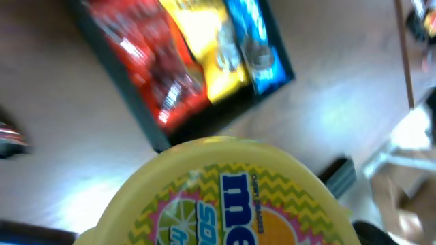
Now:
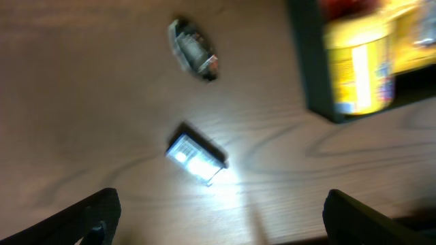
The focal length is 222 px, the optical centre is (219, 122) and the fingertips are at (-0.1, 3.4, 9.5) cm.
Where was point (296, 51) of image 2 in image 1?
[119, 92]
